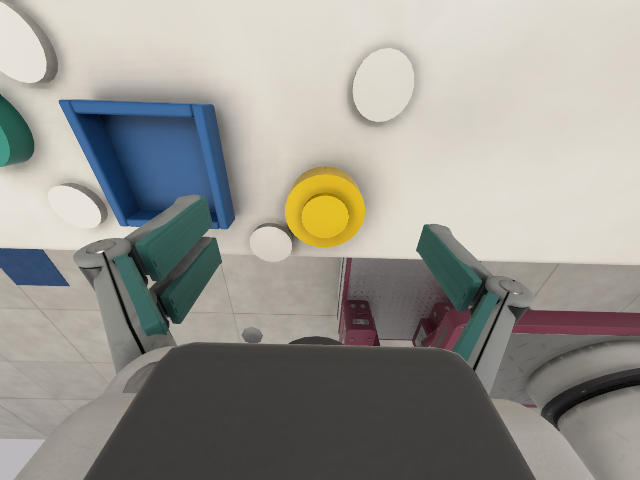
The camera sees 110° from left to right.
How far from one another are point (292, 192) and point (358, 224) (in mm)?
65

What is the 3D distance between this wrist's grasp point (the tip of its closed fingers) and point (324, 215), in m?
0.060

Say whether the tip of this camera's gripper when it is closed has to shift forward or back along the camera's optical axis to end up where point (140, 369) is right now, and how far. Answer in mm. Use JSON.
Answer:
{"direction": "back", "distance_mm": 90}

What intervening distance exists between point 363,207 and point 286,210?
0.218 feet

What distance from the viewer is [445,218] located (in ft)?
0.744

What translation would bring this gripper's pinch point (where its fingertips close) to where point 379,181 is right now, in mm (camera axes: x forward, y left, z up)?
(74, -56, 50)

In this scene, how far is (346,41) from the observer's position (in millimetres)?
155

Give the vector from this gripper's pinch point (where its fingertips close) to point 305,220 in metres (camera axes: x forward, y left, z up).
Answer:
(0.060, 0.011, 0.013)

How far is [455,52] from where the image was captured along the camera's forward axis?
0.158 m

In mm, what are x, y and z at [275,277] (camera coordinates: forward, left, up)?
(1257, 248, -209)

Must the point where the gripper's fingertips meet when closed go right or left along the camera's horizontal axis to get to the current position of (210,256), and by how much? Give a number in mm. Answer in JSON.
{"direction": "left", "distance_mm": 61}

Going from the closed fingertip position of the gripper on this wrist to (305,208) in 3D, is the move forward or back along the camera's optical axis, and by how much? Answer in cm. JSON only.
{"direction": "forward", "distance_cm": 5.4}

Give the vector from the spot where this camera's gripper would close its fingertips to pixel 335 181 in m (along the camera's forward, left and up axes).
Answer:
(0.049, -0.014, 0.044)

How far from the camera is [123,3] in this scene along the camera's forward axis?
0.479 feet

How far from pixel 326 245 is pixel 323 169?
0.227 feet

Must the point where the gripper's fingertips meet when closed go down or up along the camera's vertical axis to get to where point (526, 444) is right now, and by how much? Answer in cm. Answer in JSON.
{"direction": "down", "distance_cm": 3.3}

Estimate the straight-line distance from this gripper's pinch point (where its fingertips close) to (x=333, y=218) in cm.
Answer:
6.2

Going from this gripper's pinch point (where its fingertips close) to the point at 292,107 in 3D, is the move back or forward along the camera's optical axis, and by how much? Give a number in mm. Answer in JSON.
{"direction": "forward", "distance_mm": 44}

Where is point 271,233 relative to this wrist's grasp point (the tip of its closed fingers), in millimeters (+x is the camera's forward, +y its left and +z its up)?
(95, 48, 3)

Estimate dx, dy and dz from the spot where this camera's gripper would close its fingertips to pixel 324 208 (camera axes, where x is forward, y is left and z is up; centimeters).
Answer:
(5.4, -0.5, 2.3)
